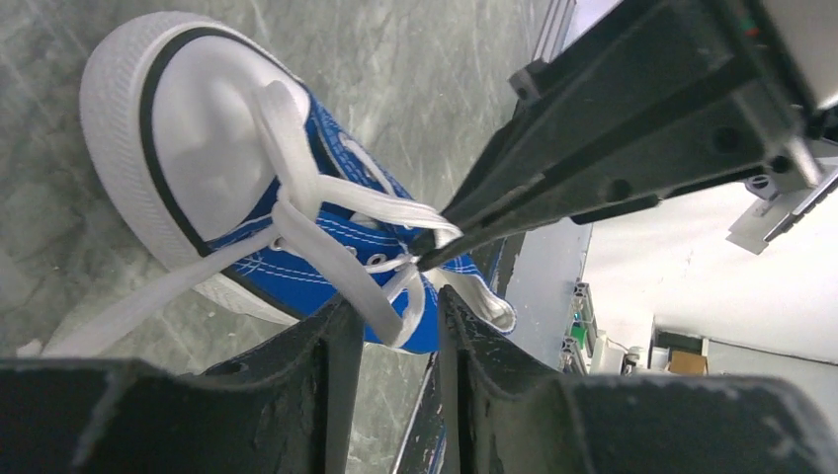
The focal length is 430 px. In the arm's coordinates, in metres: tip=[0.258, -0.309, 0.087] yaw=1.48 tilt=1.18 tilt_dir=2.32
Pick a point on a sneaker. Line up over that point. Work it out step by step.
Sneaker: at (260, 202)
Where the gripper would land: (301, 272)
Gap right in the picture ≈ -0.024 m
Gap up in the picture ≈ 0.030 m
Picture right, in the arm's axes = (cos(yaw), sin(yaw)) = (cos(1.48), sin(1.48)) = (0.091, 0.996)
Picture up, in the arm's axes = (-sin(yaw), cos(yaw)) = (-0.996, 0.091)
Move = gap right × picture right + gap up × picture up = -0.024 × (0.091, 0.996) + 0.030 × (-0.996, 0.091) = (-0.032, -0.021) m
Goal = tip + move = (0.258, -0.309) + (-0.032, -0.021) = (0.226, -0.330) m
Distance to move = √((-0.032)² + (-0.021)²) = 0.038 m
Lined up before moving (within 0.02 m)? 0.038 ≥ 0.02, so no
